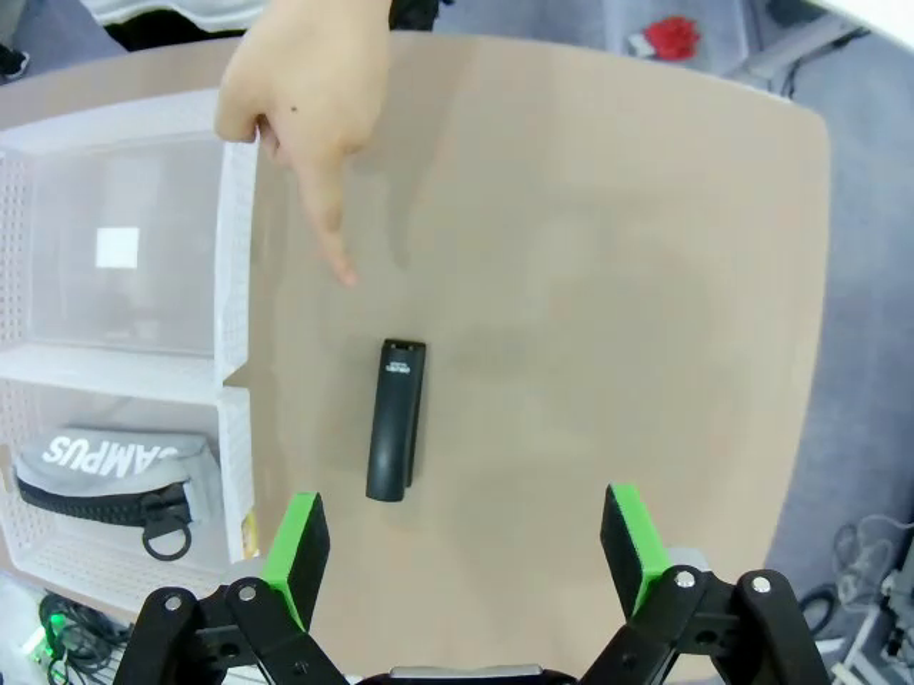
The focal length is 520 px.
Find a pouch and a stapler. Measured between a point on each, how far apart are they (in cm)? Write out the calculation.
Pouch: at (99, 461), depth ≈ 37.2 cm
Stapler: at (397, 417), depth ≈ 36.1 cm
Difference in the image plane ≈ 27.7 cm
Depth difference = 37.2 − 36.1 = 1.1 cm
Straight-line distance = √(difference in the image plane² + depth difference²) = √(27.7² + 1.1²) = 27.7 cm
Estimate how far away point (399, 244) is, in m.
0.384
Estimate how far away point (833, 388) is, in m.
1.290
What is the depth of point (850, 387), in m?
1.290
